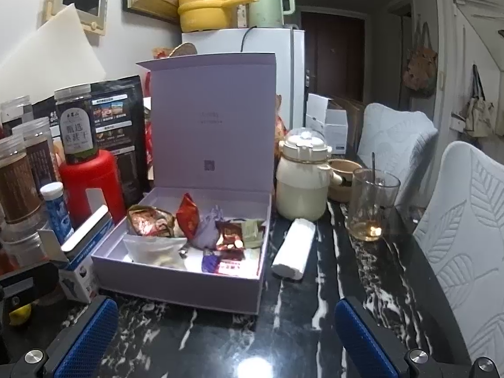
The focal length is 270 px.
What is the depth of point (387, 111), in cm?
73.7
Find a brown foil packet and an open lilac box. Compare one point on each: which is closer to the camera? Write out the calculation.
Brown foil packet: at (148, 222), depth ≈ 39.5 cm
Open lilac box: at (183, 286), depth ≈ 30.9 cm
Comparison: 30.9 < 39.5
Closer: open lilac box
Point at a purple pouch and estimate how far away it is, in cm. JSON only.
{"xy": [208, 228], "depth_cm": 41.9}
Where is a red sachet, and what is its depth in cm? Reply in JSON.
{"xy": [188, 215], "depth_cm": 41.2}
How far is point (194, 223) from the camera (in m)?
0.419
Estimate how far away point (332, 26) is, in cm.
281.1
